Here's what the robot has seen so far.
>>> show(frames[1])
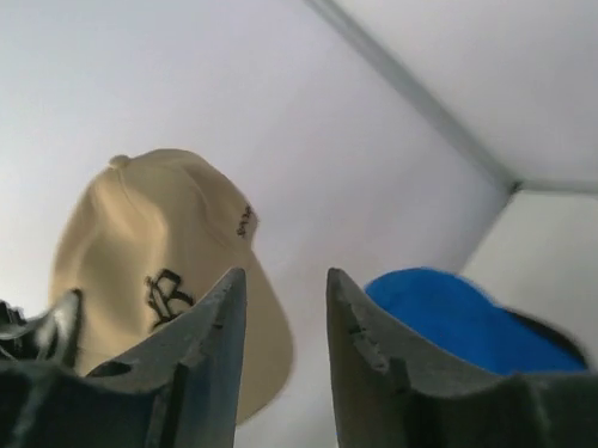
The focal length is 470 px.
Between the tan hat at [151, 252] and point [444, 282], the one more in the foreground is the tan hat at [151, 252].
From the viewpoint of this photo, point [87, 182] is 29.1 in away.
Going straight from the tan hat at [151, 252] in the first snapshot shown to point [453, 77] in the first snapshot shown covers 24.5 in.
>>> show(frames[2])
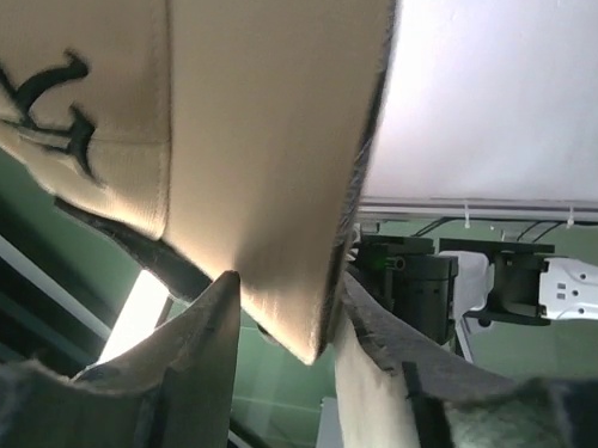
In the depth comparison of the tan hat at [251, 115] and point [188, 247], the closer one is the tan hat at [251, 115].
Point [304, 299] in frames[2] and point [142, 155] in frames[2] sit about 2.8 in from each other.
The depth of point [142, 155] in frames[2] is 6.0 in.
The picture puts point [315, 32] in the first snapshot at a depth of 32.1 in.
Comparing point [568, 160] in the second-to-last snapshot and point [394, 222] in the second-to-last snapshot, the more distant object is point [394, 222] in the second-to-last snapshot.
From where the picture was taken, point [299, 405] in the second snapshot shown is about 104.1 in away.
